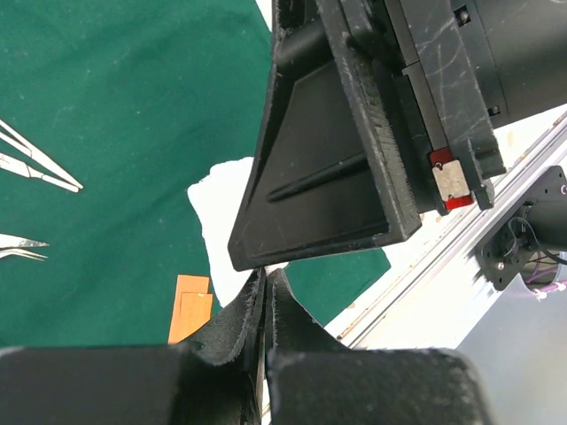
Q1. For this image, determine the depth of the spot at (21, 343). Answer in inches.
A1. around 9.1 in

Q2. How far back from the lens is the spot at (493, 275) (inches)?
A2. around 16.4 in

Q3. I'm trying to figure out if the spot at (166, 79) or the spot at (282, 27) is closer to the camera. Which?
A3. the spot at (282, 27)

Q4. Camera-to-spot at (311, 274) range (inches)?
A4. around 12.7 in

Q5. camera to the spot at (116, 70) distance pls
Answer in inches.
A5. around 9.8 in

